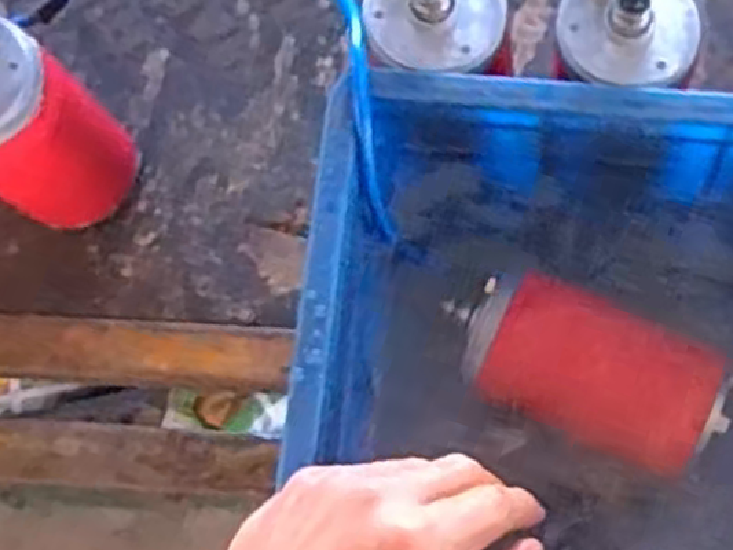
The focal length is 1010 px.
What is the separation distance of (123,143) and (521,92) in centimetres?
25.4

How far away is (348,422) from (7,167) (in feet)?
0.747

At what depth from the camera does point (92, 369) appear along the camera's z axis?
652 millimetres

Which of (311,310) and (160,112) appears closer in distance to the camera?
(311,310)

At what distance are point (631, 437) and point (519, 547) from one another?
0.328 ft

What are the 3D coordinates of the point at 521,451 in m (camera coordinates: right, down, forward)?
(0.078, 0.088, 0.496)

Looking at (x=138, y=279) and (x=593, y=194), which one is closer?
(x=593, y=194)

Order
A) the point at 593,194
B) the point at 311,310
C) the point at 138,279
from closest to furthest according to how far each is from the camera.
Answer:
1. the point at 311,310
2. the point at 593,194
3. the point at 138,279

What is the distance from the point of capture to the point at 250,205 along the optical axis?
26.01 inches

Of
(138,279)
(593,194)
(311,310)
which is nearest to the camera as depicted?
(311,310)

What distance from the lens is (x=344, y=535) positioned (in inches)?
15.95

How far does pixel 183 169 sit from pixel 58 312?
4.48 inches

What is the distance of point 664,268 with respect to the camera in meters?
0.548

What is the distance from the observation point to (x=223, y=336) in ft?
2.090

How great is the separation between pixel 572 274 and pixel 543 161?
0.067m

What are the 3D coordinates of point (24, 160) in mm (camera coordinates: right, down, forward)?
(-173, -59, 579)

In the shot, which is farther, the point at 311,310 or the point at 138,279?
the point at 138,279

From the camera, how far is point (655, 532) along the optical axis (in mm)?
507

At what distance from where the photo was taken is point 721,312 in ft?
1.804

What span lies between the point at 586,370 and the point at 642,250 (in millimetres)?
85

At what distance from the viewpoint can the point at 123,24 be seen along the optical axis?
2.283ft

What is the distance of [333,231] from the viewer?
1.626 ft

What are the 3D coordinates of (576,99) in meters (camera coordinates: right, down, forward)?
(0.106, -0.088, 0.498)
